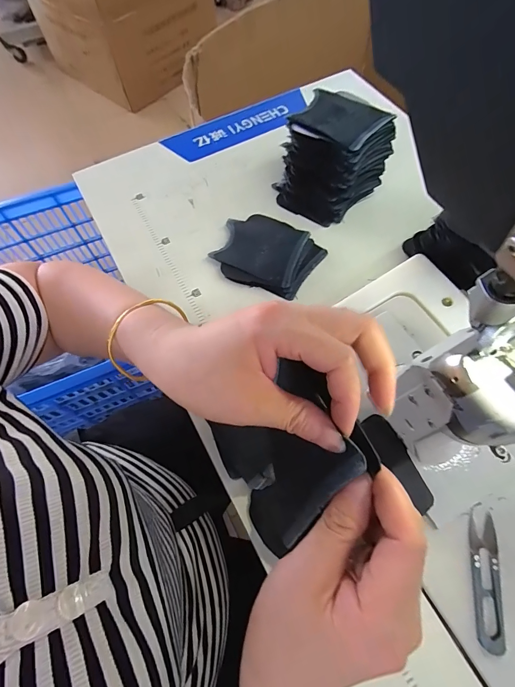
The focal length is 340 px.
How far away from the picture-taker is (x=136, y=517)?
234mm

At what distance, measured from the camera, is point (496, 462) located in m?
0.324

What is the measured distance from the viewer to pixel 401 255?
1.519 feet

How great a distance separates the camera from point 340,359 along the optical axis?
168 mm

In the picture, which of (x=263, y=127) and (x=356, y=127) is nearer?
(x=356, y=127)

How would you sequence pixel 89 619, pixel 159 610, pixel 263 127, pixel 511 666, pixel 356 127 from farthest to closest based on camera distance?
pixel 263 127 > pixel 356 127 > pixel 511 666 > pixel 159 610 > pixel 89 619

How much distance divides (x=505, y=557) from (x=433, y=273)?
29.5 cm

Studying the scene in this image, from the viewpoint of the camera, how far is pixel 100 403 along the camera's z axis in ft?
2.239

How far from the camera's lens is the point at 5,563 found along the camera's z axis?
170 millimetres

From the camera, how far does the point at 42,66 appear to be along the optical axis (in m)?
2.011

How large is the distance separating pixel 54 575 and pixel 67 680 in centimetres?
4.6

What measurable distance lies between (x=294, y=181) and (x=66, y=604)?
48.4 centimetres

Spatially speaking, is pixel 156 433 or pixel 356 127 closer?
pixel 356 127

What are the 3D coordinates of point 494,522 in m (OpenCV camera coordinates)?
(0.217, 0.164, 0.310)

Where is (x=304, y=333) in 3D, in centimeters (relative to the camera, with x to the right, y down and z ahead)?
(2.3, -0.5, 16.7)

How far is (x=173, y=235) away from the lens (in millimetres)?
478

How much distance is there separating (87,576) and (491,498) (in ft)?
1.116

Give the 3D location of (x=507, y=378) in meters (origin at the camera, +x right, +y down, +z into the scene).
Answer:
(0.138, 0.019, 0.187)

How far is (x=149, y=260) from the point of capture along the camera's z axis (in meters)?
0.474

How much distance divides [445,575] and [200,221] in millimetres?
492

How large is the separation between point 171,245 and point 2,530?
0.381m

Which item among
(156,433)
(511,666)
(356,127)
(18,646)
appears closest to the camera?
(18,646)

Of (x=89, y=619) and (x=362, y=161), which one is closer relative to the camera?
(x=89, y=619)
